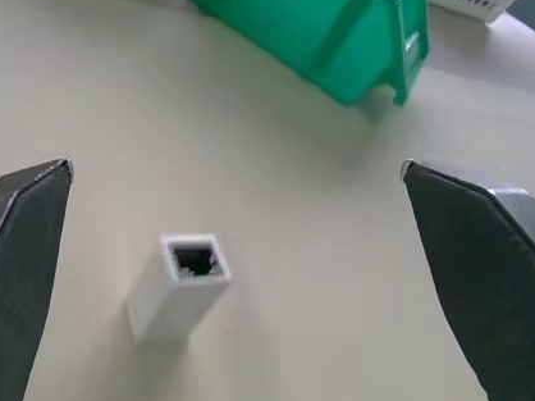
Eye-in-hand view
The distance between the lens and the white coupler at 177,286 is 14 cm.
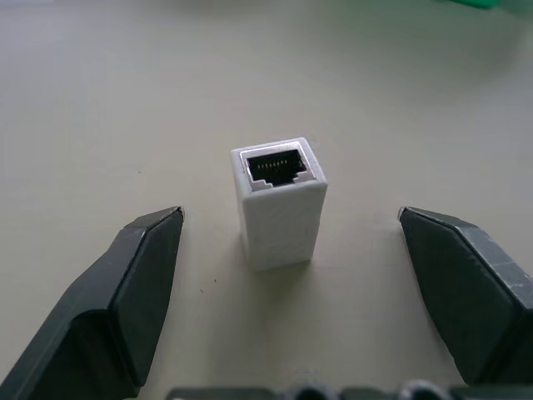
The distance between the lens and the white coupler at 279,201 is 8 cm.
